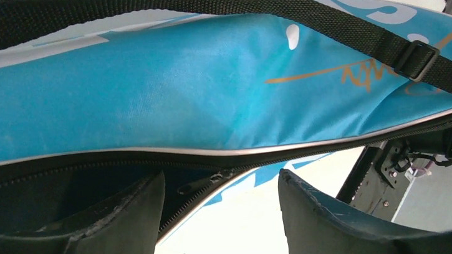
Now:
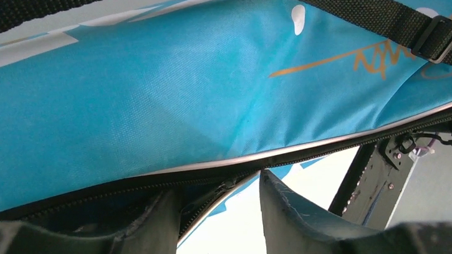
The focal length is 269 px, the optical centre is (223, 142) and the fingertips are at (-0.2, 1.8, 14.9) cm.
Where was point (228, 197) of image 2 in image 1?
[225, 188]
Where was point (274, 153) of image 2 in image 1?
[268, 150]
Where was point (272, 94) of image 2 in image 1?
[267, 98]
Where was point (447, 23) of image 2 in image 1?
[424, 47]
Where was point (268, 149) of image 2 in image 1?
[262, 146]
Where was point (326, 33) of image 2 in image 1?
[317, 50]
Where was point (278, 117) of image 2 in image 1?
[273, 118]
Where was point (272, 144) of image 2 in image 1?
[266, 141]
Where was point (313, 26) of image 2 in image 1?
[306, 43]
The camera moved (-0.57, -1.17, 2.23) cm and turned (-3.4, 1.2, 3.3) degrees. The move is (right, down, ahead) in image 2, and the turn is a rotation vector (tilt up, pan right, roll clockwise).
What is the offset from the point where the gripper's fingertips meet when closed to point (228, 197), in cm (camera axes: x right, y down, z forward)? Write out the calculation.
Same point in image 1: (225, 188)
Lens distortion: small
Corrected for the turn = (225, 188) rotated by (3.4, -1.2, -3.3) degrees = (222, 172)
Disparity in y = 172 − 197 = -25 px
Pixels from centre = 172 − 142 = 30 px
Depth = (focal length × move down − pixels from centre × move ahead) ÷ disparity = (269 × (-1.17) − 30 × 2.23) ÷ (-25) = (-314.73 − 66.9) ÷ (-25) = -381.63 ÷ (-25) = 15.3 cm
Right of the camera = (x − centre x) × depth ÷ focal length = (228 − 223) × 15.3 ÷ 269 = 0.3 cm
Down from the camera = (y − centre y) × depth ÷ focal length = (197 − 142) × 15.3 ÷ 269 = 3.1 cm
From the fingertips = (right, down, depth) − fingertips = (0.3, 3.1, 15.3) − (-0.2, 1.8, 14.9) = (0.5, 1.3, 0.4) cm
Between the fingers? maybe
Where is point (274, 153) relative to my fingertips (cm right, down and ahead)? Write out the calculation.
Same point in image 1: (268, 150)
Lens distortion: small
Corrected for the turn = (268, 150) rotated by (3.4, -1.2, -3.3) degrees = (262, 132)
Disparity in y = 132 − 153 = -21 px
Pixels from centre = 132 − 142 = -10 px
Depth = (focal length × move down − pixels from centre × move ahead) ÷ disparity = (269 × (-1.17) − (-10) × 2.23) ÷ (-21) = (-314.73 − (-22.3)) ÷ (-21) = -292.43 ÷ (-21) = 13.9 cm
Right of the camera = (x − centre x) × depth ÷ focal length = (274 − 223) × 13.9 ÷ 269 = 2.6 cm
Down from the camera = (y − centre y) × depth ÷ focal length = (153 − 142) × 13.9 ÷ 269 = 0.6 cm
From the fingertips = (right, down, depth) − fingertips = (2.6, 0.6, 13.9) − (-0.2, 1.8, 14.9) = (2.8, -1.2, -1.0) cm
Between the fingers? maybe
